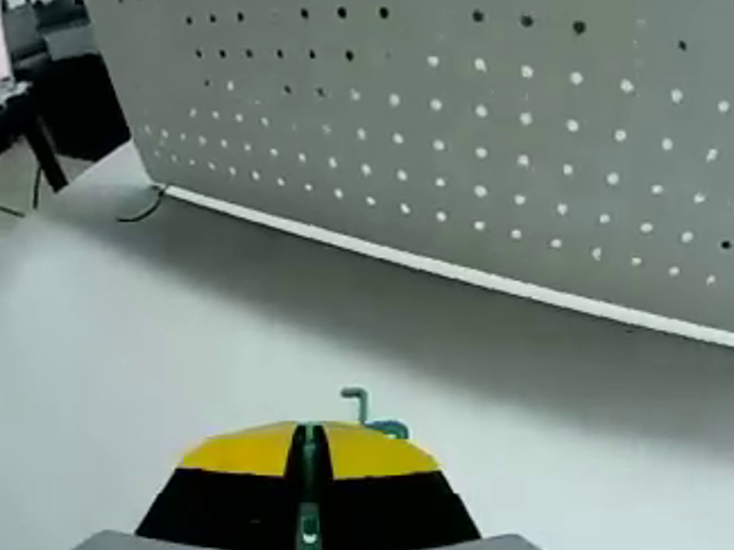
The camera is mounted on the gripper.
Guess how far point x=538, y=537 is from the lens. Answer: Roughly 20.2 cm.
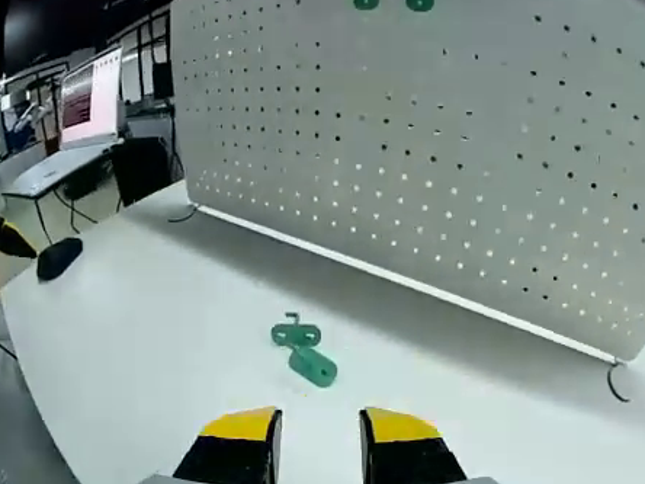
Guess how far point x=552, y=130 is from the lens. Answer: Roughly 19.3 cm.
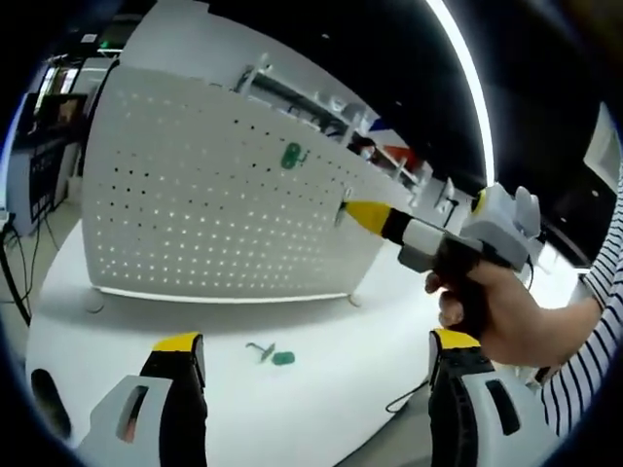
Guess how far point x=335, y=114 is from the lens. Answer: Roughly 239.4 cm.
